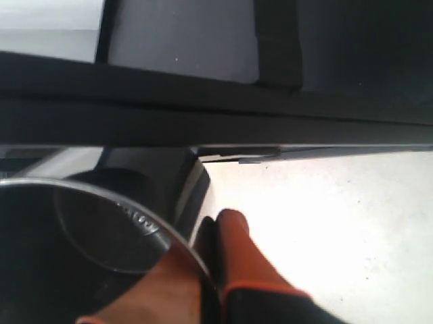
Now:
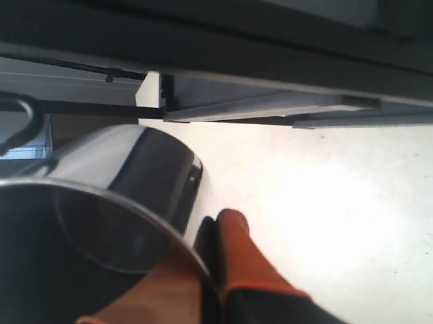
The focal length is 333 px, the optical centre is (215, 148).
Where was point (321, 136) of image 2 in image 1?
[266, 167]
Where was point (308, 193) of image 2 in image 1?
[259, 224]
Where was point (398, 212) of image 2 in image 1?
[339, 238]
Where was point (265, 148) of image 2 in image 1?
[217, 182]
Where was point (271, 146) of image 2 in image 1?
[222, 179]
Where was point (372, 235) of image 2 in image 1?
[319, 264]
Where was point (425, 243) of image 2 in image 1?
[367, 268]
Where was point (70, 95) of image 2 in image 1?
hidden
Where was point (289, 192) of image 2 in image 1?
hidden
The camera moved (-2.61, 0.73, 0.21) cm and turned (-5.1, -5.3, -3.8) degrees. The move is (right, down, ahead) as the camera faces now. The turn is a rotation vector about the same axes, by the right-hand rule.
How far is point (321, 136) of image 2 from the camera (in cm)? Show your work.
In image 1: (266, 167)
Lens distortion: small
With the camera's turn undone = (266, 167) rotated by (5.1, 5.3, 3.8) degrees = (298, 142)
Disparity in x = 298 - 321 = -23 px
Pixels from centre = 298 - 215 = 83 px
Depth = (focal length · move right - pixels from centre · move ahead) / disparity = (333 · (-2.61) - 83 · 0.21) / (-23) = (-869.13 - 17.43) / (-23) = -886.56 / (-23) = 38.5 cm
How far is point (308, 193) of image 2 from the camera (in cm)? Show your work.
In image 1: (259, 224)
Lens distortion: small
With the camera's turn undone = (259, 224) rotated by (5.1, 5.3, 3.8) degrees = (286, 198)
Disparity in x = 286 - 308 = -22 px
Pixels from centre = 286 - 215 = 71 px
Depth = (focal length · move right - pixels from centre · move ahead) / disparity = (333 · (-2.61) - 71 · 0.21) / (-22) = (-869.13 - 14.91) / (-22) = -884.04 / (-22) = 40.2 cm
